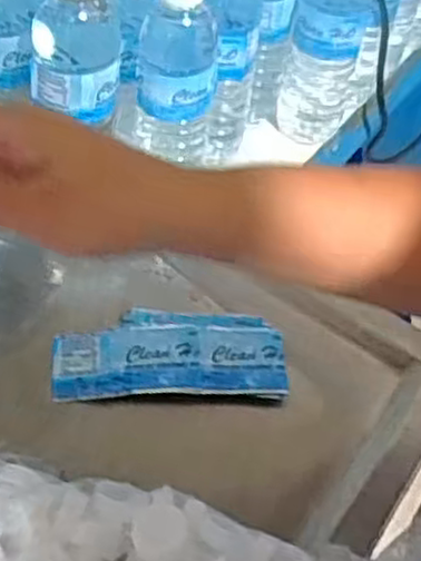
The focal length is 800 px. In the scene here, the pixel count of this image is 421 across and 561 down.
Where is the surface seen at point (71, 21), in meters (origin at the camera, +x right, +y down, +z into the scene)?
(-0.098, -0.183, 0.543)

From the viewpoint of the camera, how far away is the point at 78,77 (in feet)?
1.649

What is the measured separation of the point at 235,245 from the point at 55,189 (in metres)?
0.084

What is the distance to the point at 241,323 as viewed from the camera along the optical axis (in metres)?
0.566

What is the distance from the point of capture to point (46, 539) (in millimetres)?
437

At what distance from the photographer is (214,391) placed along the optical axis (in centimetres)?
53.7

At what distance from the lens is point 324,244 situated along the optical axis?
36.7cm

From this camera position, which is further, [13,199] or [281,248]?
[281,248]

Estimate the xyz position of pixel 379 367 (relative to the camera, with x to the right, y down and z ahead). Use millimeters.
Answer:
(114, 58, 566)

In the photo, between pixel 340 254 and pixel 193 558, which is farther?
pixel 193 558

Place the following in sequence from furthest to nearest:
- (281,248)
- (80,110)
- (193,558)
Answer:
(80,110), (193,558), (281,248)

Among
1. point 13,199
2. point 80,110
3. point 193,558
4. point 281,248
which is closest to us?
point 13,199

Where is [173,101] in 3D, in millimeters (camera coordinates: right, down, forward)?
(-27, -133, 582)

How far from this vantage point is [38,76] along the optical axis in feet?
1.664

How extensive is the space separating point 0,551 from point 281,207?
24.3cm

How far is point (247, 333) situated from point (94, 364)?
0.108 metres

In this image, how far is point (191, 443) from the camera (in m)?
0.540

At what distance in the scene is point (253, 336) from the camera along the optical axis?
22.02 inches

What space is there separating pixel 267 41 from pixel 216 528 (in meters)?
0.403

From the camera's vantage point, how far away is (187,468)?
1.771 ft

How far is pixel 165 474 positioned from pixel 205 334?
0.312 feet

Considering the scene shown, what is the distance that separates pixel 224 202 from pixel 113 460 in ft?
0.850
